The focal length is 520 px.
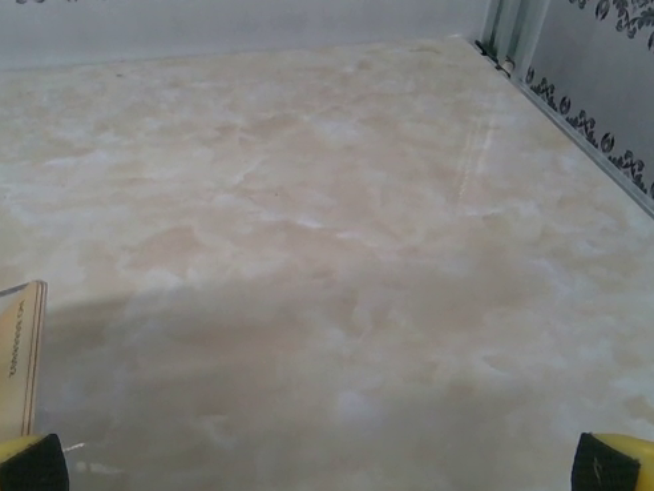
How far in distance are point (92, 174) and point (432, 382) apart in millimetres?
220

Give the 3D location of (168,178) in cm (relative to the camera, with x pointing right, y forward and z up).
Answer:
(-9.0, 29.7, 3.8)

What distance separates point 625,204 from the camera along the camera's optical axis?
29.2 cm

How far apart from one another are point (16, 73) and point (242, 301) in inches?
11.58

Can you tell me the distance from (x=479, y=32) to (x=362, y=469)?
17.04 inches

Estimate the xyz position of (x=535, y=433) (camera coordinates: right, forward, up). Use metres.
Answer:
(0.076, 0.189, -0.068)

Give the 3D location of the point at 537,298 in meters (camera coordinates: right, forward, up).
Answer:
(0.096, 0.237, -0.024)

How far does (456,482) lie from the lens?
0.571 feet

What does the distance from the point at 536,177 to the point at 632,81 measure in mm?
134

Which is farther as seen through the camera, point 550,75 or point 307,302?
point 550,75

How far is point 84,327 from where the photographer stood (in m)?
0.217

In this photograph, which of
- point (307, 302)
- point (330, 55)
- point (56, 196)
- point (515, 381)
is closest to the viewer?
point (515, 381)

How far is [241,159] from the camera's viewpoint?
31.4 centimetres

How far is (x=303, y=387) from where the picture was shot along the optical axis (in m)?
0.199

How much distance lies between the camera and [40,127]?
1.094 ft

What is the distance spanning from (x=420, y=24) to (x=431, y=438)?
392mm

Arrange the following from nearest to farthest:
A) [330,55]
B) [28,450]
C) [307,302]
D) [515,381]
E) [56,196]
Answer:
[28,450], [515,381], [307,302], [56,196], [330,55]

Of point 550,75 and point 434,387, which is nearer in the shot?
point 434,387

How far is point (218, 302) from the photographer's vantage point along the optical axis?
229mm

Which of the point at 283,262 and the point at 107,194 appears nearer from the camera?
the point at 283,262

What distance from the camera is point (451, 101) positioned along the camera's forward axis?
0.375m

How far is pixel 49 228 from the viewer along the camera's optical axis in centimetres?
26.2

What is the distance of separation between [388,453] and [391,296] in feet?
0.245
